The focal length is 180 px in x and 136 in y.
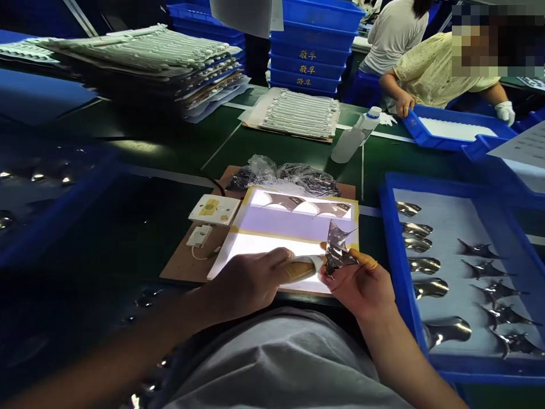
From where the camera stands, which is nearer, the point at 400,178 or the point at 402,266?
the point at 402,266

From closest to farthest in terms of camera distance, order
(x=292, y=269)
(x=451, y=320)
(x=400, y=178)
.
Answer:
(x=292, y=269) → (x=451, y=320) → (x=400, y=178)

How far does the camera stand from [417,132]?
709 millimetres

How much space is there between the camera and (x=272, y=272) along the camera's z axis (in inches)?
8.86

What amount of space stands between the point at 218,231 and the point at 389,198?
17.79 inches

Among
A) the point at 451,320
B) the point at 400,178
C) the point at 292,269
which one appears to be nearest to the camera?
the point at 292,269

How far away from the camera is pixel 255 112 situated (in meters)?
0.77

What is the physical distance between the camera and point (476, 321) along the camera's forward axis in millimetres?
332

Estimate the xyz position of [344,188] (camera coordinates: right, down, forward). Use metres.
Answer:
(0.220, -0.065, 0.518)

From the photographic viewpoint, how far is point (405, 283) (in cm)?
32.2

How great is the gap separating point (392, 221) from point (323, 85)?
1016 mm

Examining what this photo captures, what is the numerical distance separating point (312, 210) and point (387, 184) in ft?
0.80

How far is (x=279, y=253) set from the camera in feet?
0.82

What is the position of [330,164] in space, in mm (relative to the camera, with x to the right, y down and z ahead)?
(223, -200, 662)

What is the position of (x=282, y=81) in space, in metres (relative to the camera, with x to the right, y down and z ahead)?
(0.054, -0.840, 0.929)

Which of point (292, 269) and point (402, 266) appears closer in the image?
point (292, 269)

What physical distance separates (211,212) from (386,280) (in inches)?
14.84

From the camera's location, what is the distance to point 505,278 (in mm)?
372

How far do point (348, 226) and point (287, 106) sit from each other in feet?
2.54

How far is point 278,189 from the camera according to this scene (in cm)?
46.2

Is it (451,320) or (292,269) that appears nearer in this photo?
(292,269)

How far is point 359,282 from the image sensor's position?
0.876 feet

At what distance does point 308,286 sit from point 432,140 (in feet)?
2.82
